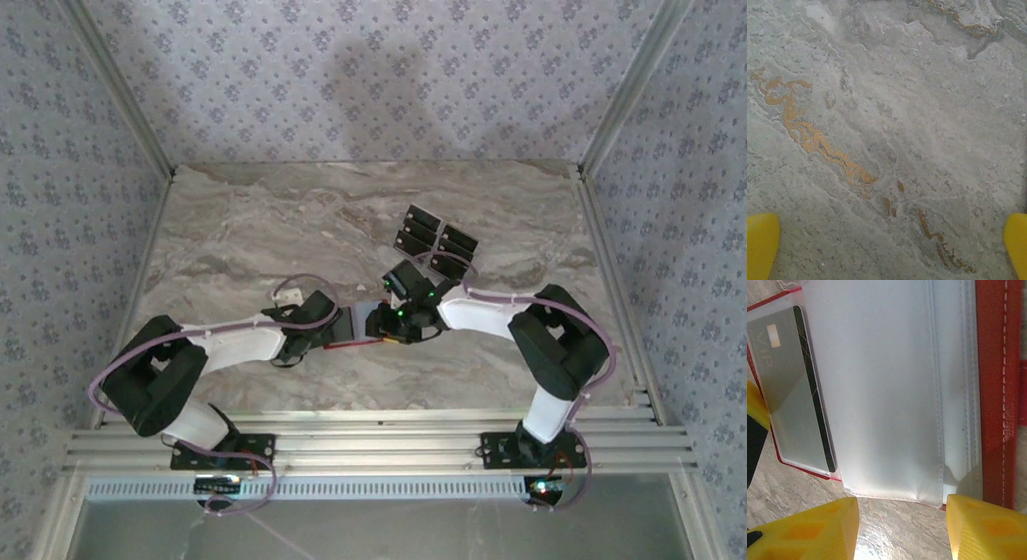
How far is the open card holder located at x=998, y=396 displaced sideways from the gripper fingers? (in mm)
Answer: Right 32 millimeters.
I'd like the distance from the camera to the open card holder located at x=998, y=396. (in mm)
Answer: 77 millimeters.
